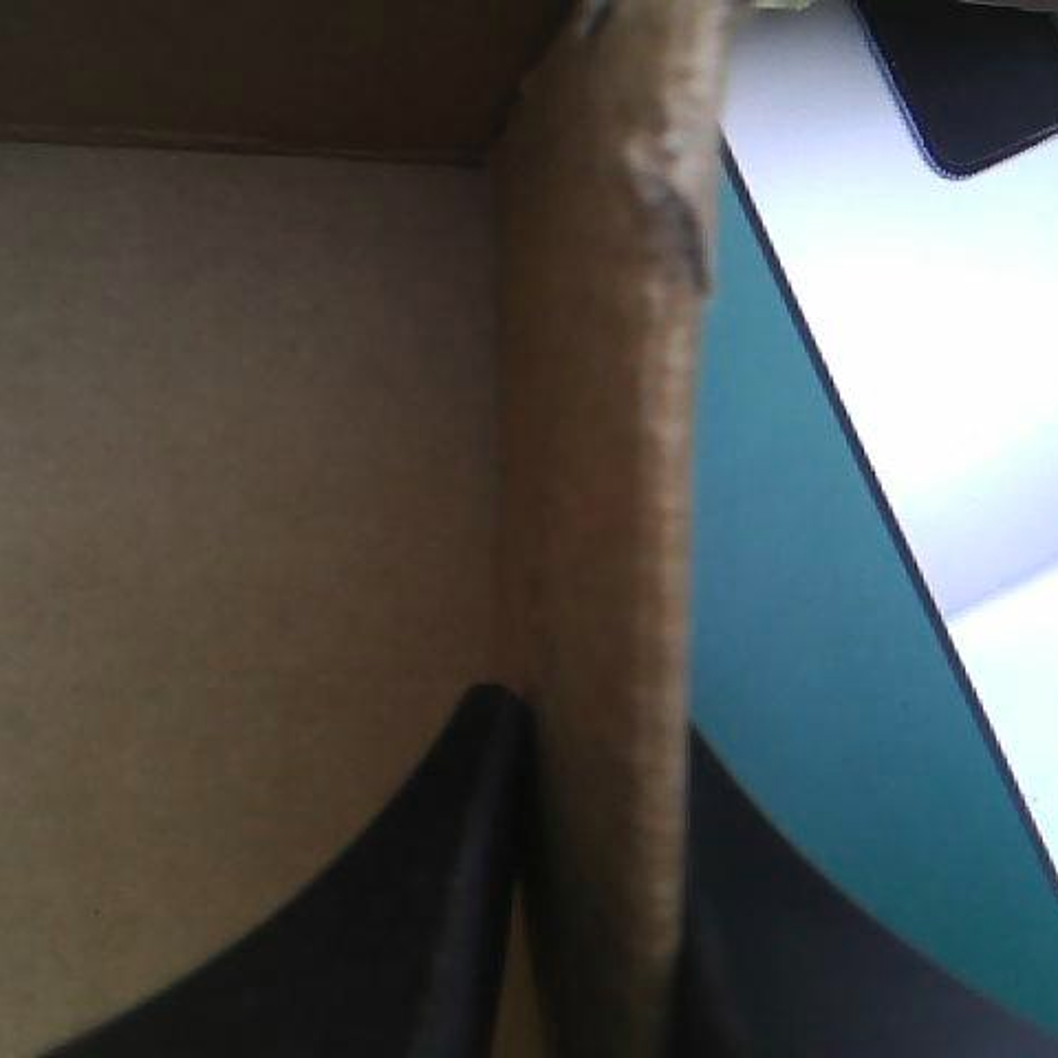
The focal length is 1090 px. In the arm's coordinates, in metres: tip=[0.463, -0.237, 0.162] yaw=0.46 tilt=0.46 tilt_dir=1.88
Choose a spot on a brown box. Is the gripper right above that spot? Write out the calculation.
Brown box: at (258, 450)
Going straight down, the gripper lands at: (505, 650)
Gap right in the image ~ -0.041 m
Gap up in the image ~ 0.037 m
Image right, in the arm's axes = (cos(yaw), sin(yaw)) = (cos(0.46), sin(0.46)) = (0.896, 0.444)
Image up, in the arm's axes = (-sin(yaw), cos(yaw)) = (-0.444, 0.896)
Move = gap right * image right + gap up * image up = -0.041 * (0.896, 0.444) + 0.037 * (-0.444, 0.896) = (-0.053, 0.015) m
Goal = tip + move = (0.463, -0.237) + (-0.053, 0.015) = (0.410, -0.222) m
Distance to move = sqrt((-0.053)**2 + 0.015**2) = 0.055 m
Lined up (within 0.02 m)? 0.055 >= 0.02, so no
